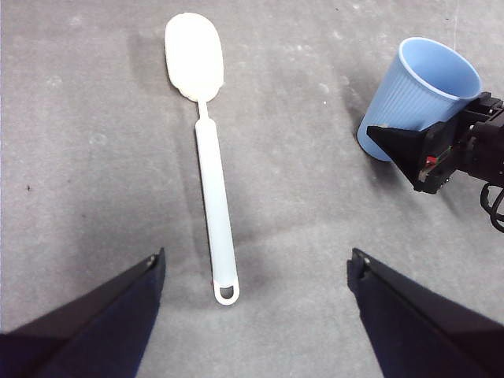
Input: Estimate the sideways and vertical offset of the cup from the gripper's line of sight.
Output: 13.7 cm to the right; 3.5 cm up
